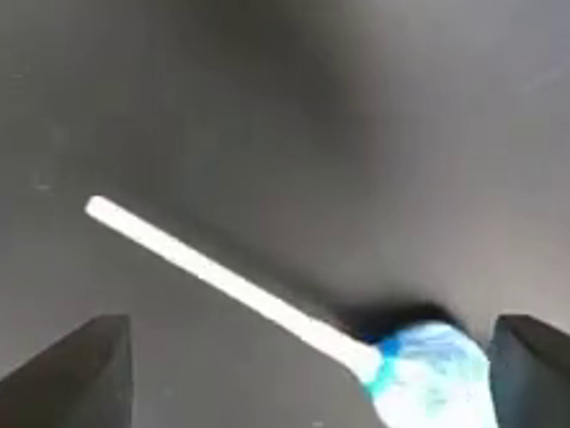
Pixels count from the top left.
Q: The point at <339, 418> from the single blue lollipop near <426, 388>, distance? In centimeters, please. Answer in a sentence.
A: They're about 1.9 cm apart.
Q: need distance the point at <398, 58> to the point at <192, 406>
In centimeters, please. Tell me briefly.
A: About 7.0 cm.
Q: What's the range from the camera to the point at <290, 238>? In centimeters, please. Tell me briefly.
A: Maybe 14.1 cm.
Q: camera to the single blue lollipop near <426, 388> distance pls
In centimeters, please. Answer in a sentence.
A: Its depth is about 14.2 cm.
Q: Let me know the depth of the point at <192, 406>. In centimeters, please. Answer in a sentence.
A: The point at <192, 406> sits about 14.9 cm away.
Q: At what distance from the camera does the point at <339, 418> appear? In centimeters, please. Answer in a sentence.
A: I'd say 15.2 cm.
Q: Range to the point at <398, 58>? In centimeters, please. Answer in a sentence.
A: Its depth is about 13.5 cm.
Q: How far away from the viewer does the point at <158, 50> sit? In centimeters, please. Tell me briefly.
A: 13.1 cm or so.
